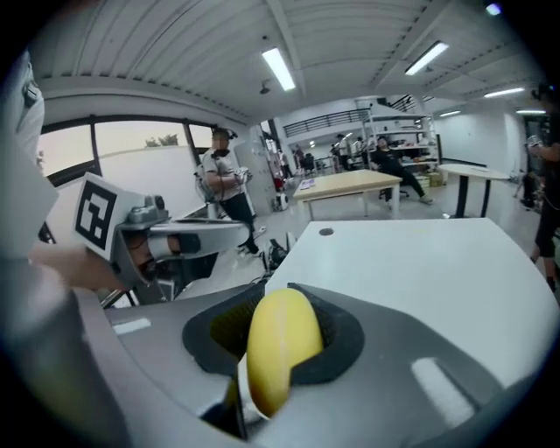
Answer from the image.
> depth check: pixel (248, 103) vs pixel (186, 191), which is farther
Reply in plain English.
The farther one is pixel (248, 103).
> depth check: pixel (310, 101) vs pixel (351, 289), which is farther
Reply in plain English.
The farther one is pixel (310, 101).
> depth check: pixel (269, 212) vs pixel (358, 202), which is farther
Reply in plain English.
The farther one is pixel (269, 212).
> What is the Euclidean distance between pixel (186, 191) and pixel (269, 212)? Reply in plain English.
roughly 5.8 ft
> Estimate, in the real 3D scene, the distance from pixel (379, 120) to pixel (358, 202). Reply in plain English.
~7.1 ft
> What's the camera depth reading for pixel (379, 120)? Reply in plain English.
Roughly 7.2 ft.
